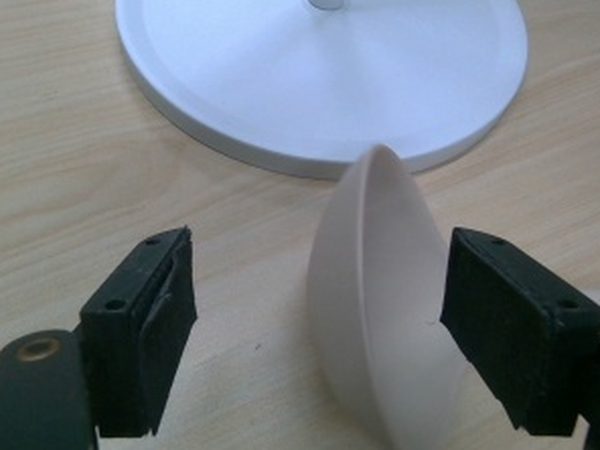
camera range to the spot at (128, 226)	16.6 cm.
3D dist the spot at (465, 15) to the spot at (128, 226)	20.0 cm.
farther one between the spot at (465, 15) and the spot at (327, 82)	The spot at (465, 15).
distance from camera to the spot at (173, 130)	18.9 cm.
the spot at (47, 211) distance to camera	16.4 cm.
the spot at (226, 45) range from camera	20.3 cm.
